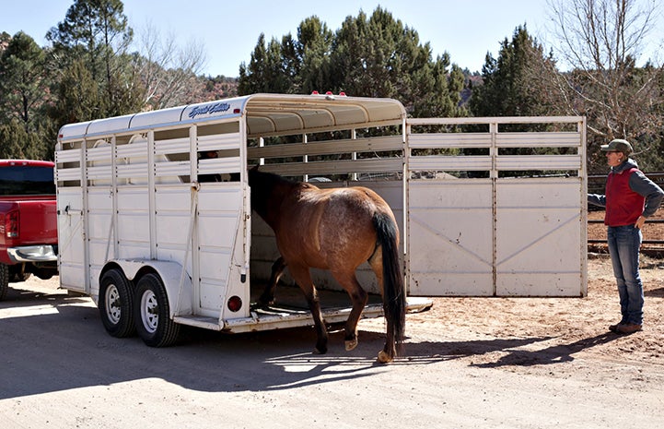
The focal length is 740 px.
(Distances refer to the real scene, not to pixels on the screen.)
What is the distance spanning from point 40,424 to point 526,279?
18.0ft

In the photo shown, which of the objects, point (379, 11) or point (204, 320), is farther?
point (379, 11)

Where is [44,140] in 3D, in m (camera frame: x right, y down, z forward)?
(-11.60, -2.97, 29.86)

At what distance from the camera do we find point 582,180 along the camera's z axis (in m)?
8.59

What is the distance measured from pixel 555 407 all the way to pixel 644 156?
72.3ft

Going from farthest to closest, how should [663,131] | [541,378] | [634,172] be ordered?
[663,131], [634,172], [541,378]

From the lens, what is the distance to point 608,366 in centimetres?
729

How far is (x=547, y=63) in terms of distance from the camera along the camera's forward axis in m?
23.6

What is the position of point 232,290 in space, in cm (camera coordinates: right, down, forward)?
(-104, 79, 771)

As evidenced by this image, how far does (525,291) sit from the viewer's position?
8719mm

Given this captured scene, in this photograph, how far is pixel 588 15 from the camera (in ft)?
70.6

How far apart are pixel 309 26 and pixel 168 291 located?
23855mm

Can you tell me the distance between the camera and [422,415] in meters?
5.74

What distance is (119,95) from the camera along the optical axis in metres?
28.7

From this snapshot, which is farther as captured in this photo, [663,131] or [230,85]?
[230,85]

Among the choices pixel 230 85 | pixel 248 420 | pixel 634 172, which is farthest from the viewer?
pixel 230 85

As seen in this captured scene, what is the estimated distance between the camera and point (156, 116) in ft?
28.9

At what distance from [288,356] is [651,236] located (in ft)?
43.8

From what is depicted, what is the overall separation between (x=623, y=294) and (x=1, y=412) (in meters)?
6.74

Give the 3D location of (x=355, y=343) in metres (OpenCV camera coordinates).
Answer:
(0.25, 1.40, 8.03)

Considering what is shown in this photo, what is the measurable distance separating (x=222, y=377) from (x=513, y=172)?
17541 mm

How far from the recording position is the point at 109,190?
9750mm

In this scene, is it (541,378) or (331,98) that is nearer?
(541,378)
